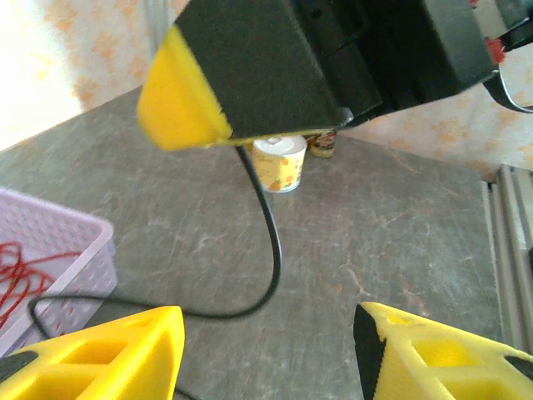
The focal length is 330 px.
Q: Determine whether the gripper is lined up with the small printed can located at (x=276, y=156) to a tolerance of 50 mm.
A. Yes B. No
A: B.
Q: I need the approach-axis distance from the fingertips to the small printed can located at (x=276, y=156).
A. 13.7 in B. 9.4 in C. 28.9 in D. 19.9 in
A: A.
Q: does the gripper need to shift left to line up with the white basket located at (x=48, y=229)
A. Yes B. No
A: A.
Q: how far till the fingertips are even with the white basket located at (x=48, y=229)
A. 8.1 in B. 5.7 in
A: A.
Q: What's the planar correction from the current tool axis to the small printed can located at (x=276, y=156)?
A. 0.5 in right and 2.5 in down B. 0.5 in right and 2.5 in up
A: A.
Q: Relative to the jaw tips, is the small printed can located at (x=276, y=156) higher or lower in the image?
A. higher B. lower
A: A.
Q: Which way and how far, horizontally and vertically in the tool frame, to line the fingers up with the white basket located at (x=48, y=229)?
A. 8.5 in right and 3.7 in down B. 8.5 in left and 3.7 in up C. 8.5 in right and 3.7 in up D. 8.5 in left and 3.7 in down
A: D.
